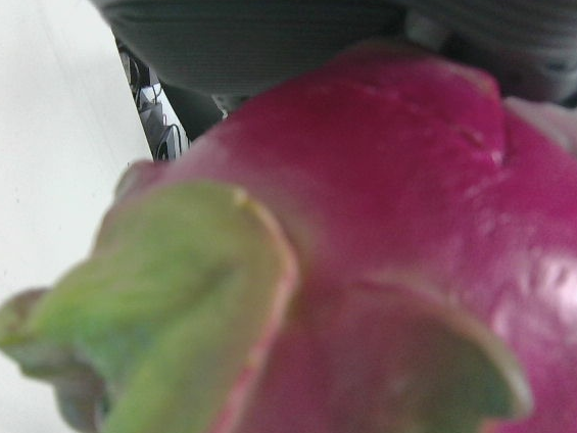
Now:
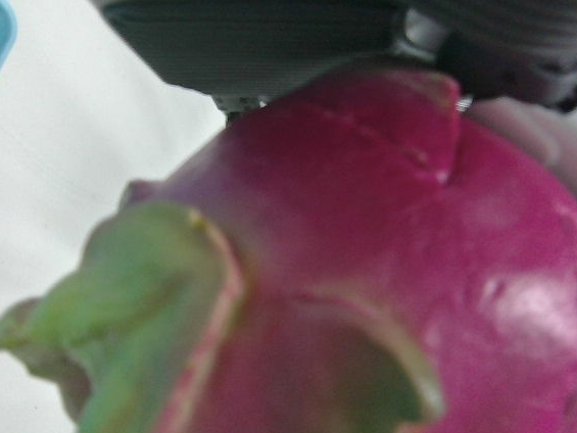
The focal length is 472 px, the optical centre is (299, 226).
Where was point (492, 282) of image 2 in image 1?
moved
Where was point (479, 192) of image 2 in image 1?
moved
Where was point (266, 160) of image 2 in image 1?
moved
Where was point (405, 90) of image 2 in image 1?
moved
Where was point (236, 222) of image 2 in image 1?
moved
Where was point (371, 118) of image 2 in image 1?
moved
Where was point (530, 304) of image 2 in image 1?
moved
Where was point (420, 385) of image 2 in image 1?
moved
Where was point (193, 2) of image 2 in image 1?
on the gripper
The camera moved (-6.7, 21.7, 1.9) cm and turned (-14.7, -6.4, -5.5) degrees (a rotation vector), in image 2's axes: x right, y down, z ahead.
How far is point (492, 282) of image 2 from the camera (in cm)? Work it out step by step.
Same point in image 1: it moved, so can't triangulate
Estimated depth ≈ 6.3 cm
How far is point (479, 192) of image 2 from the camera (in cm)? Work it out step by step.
Same point in image 1: it moved, so can't triangulate
Estimated depth ≈ 6.6 cm
